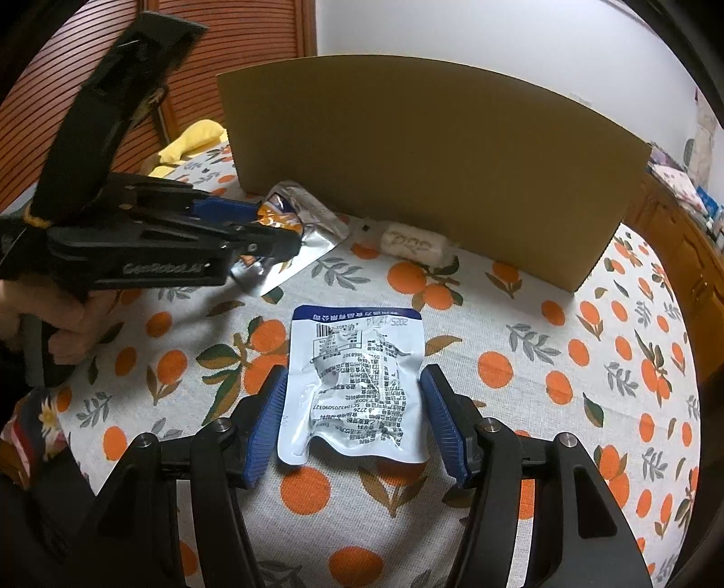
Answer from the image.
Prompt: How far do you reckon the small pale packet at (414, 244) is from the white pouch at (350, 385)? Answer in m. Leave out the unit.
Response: 0.098

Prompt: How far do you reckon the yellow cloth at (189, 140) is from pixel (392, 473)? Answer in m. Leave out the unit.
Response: 0.730

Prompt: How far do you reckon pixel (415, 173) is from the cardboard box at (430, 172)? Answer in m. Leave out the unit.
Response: 0.010

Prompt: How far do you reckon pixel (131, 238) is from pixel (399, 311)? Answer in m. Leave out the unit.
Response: 0.127

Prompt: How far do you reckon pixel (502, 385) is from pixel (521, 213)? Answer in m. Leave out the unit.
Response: 0.100

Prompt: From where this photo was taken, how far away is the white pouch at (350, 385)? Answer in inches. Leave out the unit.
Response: 4.2

